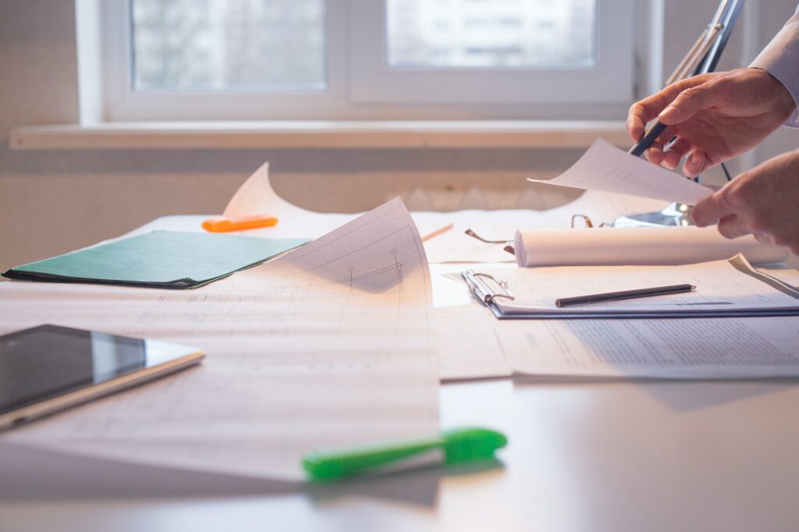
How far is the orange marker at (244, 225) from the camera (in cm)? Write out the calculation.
Edge pixels: (201, 227), (278, 221)
Real size across the line of sight: about 12.4 cm
Apparent size = sqrt((278 - 201)^2 + (227 - 221)^2) = 77 px
Focal length: about 760 px
Distance from the camera = focal length * real size / apparent size = 760 * 12.4 / 77 = 122.4 cm
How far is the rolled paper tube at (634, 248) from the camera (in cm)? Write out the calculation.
Edge pixels: (513, 249), (779, 246)
Real size across the line of sight: about 32.5 cm
Apparent size = sqrt((779 - 513)^2 + (249 - 246)^2) = 266 px
Distance from the camera = focal length * real size / apparent size = 760 * 32.5 / 266 = 92.9 cm
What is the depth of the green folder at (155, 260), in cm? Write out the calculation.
Edge pixels: (2, 275), (307, 241)
Real size across the line of sight: about 37.5 cm
Apparent size = sqrt((307 - 2)^2 + (275 - 241)^2) = 307 px
Distance from the camera = focal length * real size / apparent size = 760 * 37.5 / 307 = 92.8 cm
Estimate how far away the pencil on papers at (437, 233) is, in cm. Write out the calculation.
Edge pixels: (421, 240), (453, 225)
Real size across the line of sight: about 5.5 cm
Apparent size = sqrt((453 - 421)^2 + (240 - 225)^2) = 35 px
Distance from the camera = focal length * real size / apparent size = 760 * 5.5 / 35 = 119.4 cm
